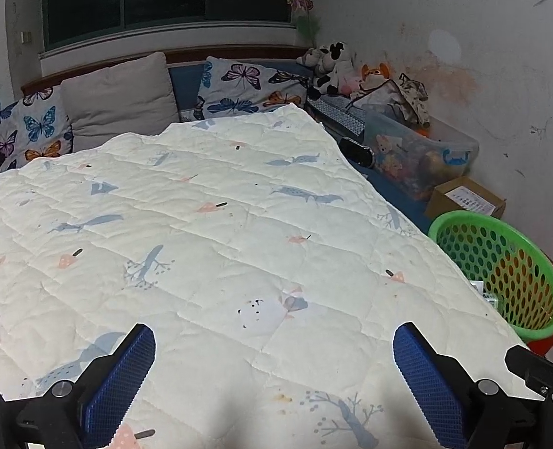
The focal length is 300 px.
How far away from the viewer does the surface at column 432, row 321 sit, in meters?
Around 0.232 meters.
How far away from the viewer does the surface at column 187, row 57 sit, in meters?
Around 1.623 meters.
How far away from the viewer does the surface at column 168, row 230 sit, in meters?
Around 0.315 meters.
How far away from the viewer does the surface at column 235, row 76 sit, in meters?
Around 1.450 meters.
